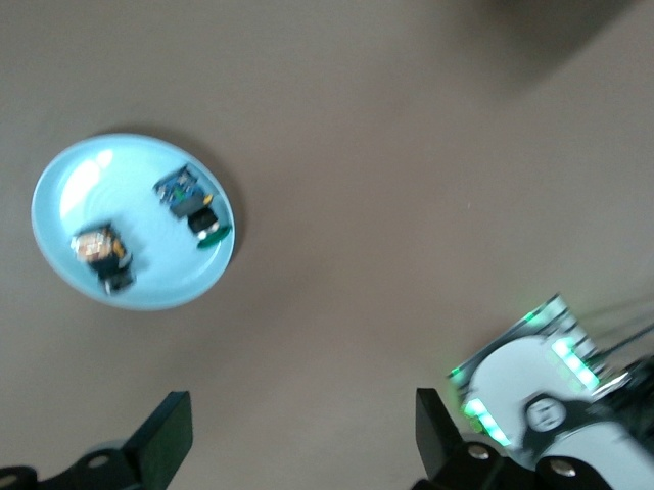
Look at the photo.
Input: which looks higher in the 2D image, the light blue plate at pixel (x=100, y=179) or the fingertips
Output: the light blue plate at pixel (x=100, y=179)
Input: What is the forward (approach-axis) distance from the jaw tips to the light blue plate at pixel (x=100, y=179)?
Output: 0.221 metres
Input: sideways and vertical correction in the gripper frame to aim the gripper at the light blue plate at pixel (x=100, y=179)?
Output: left by 0.209 metres and up by 0.110 metres
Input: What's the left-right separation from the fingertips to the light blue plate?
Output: left by 0.209 metres
